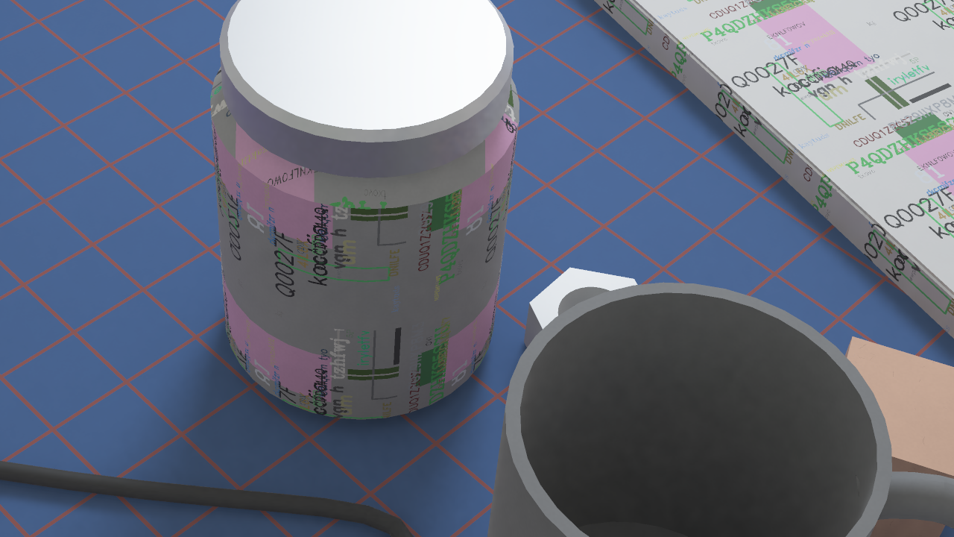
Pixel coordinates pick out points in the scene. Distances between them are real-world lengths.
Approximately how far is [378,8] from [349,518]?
0.13 meters

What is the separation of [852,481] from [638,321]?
0.06 metres

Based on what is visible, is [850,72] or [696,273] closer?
[696,273]

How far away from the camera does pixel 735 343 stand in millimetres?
351

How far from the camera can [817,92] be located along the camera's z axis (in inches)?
20.32

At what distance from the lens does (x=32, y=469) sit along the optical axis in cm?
40.5

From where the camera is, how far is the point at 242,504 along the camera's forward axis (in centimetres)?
40.4

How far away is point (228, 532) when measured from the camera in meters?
0.40

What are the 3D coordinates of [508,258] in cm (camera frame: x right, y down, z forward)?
(0.9, -0.3, 47.4)

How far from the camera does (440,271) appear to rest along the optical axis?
1.272ft

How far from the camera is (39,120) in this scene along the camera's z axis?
0.50 m

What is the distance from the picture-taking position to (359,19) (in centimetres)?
37.8

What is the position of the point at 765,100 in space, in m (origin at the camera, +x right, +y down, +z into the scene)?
(0.093, -0.054, 0.511)

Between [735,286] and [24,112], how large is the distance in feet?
0.75

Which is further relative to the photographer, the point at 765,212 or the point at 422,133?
the point at 765,212

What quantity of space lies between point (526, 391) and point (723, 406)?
6.0 cm

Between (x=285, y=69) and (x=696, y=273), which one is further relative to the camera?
(x=696, y=273)
